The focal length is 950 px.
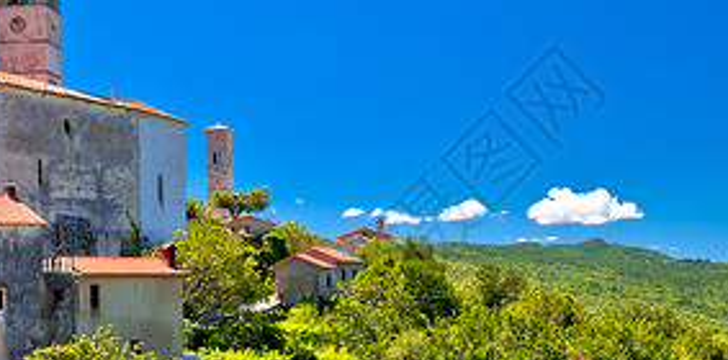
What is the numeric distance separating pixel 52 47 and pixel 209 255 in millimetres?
23703

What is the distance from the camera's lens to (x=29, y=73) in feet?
202

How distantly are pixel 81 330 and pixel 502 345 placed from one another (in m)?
23.1

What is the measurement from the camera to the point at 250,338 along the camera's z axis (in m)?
45.2

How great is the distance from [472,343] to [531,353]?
3204 mm

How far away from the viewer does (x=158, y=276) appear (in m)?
37.3

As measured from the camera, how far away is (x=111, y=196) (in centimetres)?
5027

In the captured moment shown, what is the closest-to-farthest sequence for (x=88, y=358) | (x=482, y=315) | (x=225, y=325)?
(x=88, y=358), (x=225, y=325), (x=482, y=315)

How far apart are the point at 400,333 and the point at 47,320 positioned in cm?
2088

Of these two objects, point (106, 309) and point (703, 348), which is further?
point (703, 348)

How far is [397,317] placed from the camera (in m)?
52.7

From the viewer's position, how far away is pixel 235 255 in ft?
155

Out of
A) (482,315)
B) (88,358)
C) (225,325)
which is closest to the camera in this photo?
(88,358)

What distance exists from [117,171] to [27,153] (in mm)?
5817

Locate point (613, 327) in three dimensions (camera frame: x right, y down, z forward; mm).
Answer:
(14670, 8711, 54753)

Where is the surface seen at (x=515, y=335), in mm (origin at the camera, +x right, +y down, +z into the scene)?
(8283, 8490, 51208)

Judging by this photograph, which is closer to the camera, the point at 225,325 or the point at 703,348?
the point at 225,325

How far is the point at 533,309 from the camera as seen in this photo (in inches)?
2304

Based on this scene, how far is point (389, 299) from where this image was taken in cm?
5435

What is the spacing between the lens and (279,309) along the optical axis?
56.9 m

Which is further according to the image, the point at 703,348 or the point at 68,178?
the point at 703,348

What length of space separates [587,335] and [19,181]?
31712 mm

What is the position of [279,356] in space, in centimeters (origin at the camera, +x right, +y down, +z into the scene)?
(-373, 790, 4304)
